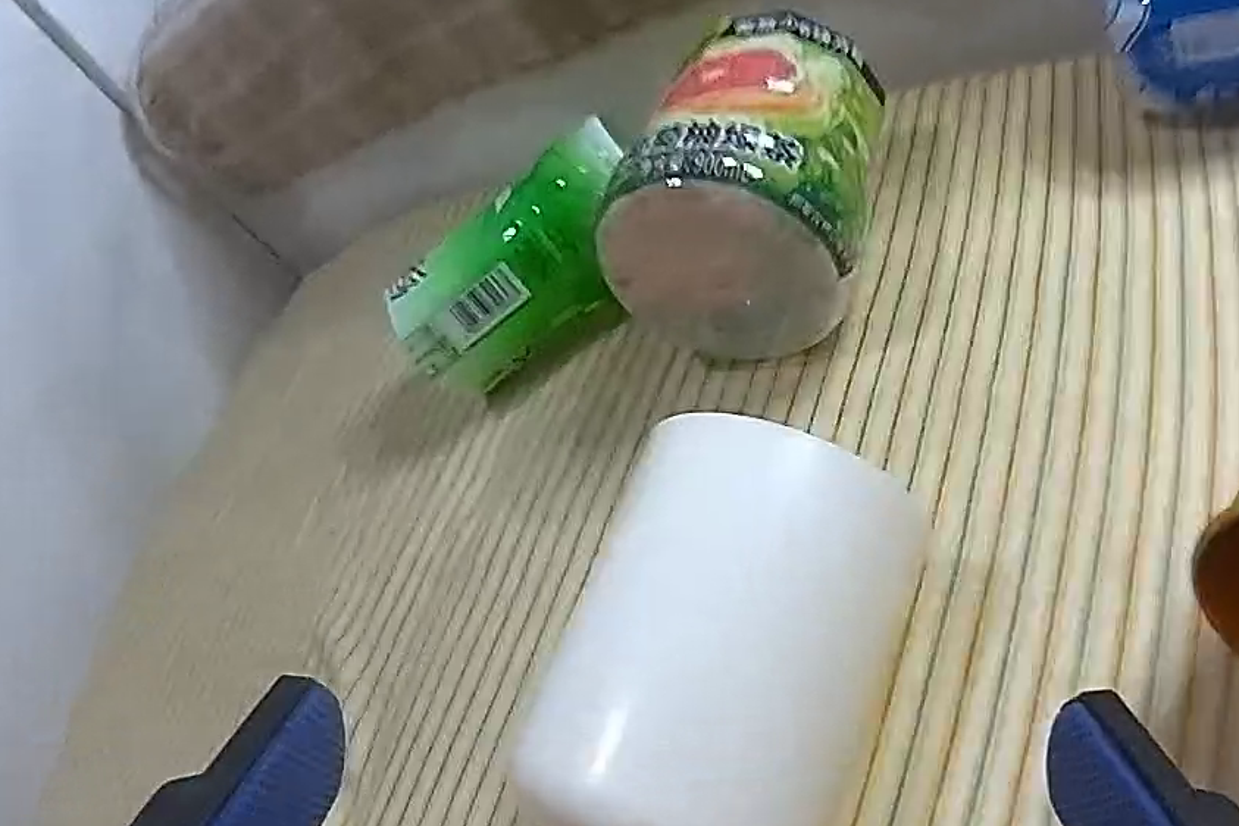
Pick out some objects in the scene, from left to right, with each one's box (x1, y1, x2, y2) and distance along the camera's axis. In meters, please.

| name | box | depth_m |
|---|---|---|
| green plastic package | [385, 116, 625, 392] | 0.336 |
| green labeled jar | [597, 12, 885, 360] | 0.253 |

